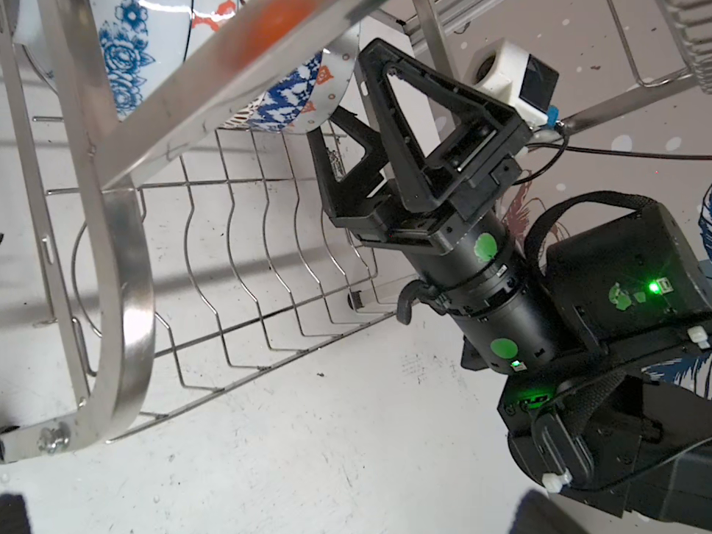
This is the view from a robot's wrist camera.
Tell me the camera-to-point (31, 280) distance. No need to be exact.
about 242 mm
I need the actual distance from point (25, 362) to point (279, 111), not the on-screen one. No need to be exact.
about 183 mm
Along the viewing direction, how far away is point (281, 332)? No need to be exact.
about 388 mm
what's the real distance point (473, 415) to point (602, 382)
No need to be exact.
about 317 mm
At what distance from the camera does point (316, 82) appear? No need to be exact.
about 272 mm
